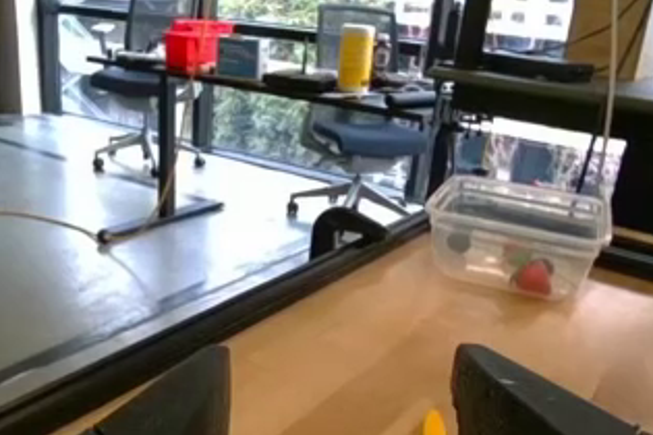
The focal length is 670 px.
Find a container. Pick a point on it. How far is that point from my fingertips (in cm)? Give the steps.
Where the fingertips would meet: pixel (346, 381), depth ≈ 11.0 cm
Container: pixel (519, 237), depth ≈ 60.3 cm
Forward = object depth - fingertip depth = 60.3 - 11.0 = 49.3 cm
Right of the fingertips ≈ 20.2 cm
Down from the fingertips ≈ -4.4 cm
Straight-line distance = √(forward² + right² + down²) = √(49.3² + 20.2² + (-4.4)²) = 53.5 cm
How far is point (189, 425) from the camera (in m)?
0.078
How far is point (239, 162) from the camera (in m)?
4.345
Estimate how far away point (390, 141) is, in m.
2.893
